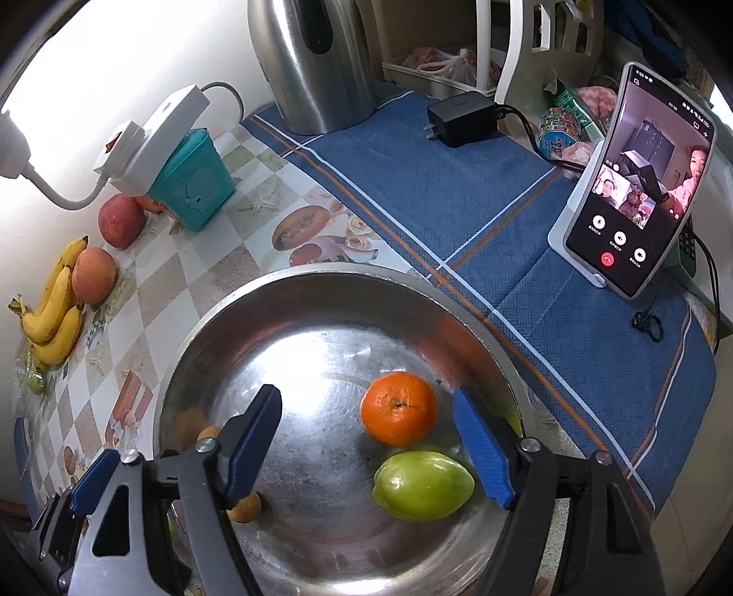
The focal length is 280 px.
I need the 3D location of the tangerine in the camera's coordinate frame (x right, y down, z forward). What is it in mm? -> 16, 45, 129
